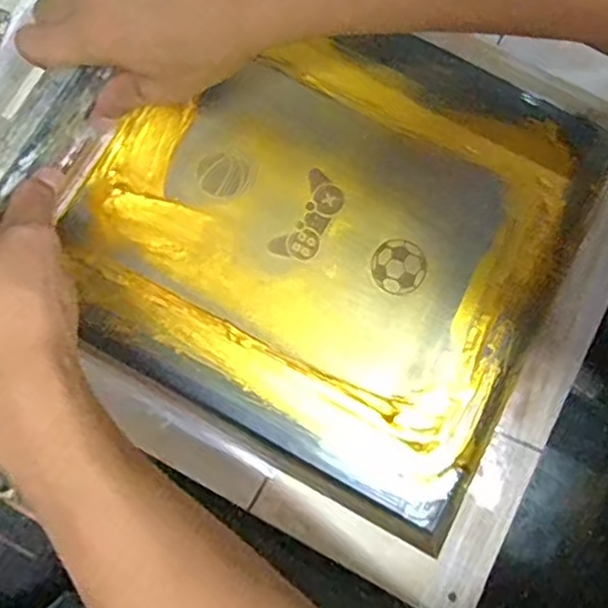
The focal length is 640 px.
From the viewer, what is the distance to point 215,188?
451 millimetres

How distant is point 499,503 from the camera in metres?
0.384

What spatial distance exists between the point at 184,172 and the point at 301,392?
17.2cm

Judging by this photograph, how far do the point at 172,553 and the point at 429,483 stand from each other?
0.190 meters

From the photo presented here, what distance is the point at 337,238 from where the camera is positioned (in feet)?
1.443

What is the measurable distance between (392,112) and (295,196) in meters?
0.093

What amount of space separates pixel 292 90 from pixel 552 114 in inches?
7.38

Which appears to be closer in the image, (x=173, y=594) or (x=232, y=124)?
(x=173, y=594)

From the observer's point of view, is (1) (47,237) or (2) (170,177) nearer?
(1) (47,237)

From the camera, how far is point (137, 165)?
17.89 inches

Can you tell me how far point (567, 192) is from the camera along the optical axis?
1.374 feet

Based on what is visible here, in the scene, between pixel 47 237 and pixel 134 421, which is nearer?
pixel 47 237

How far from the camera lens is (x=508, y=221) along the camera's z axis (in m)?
0.425

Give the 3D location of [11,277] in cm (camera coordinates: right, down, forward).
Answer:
(-13.3, -1.5, 31.4)

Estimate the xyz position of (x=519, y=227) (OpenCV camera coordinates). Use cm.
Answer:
(15.0, -5.4, 42.4)

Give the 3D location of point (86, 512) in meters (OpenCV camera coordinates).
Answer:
(-0.087, 0.082, 0.292)

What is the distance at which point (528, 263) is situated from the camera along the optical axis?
0.422 m

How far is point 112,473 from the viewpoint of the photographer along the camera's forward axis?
0.967 feet

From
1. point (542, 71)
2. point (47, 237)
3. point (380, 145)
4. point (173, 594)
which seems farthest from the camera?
point (380, 145)

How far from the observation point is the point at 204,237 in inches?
17.74

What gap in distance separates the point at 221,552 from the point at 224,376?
0.158 meters

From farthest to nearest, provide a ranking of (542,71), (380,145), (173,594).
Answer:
(380,145) → (542,71) → (173,594)

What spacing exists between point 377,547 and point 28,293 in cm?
23.7
